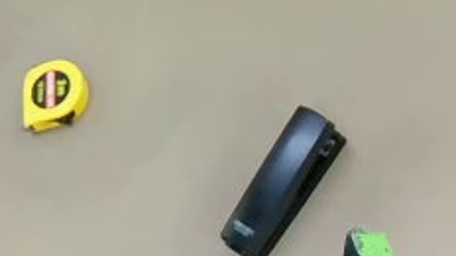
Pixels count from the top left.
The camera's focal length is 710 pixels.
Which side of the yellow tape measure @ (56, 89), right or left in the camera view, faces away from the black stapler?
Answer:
left
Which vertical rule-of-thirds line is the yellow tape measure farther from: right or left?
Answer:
right
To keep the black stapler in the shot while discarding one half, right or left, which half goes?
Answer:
left
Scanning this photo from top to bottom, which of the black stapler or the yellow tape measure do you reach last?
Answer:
the black stapler
